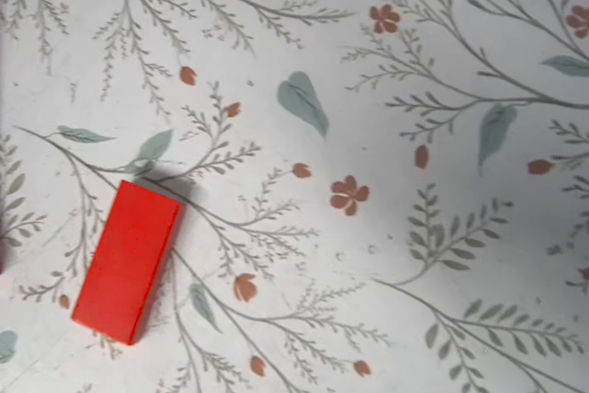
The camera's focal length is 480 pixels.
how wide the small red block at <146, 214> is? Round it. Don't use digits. three centimetres
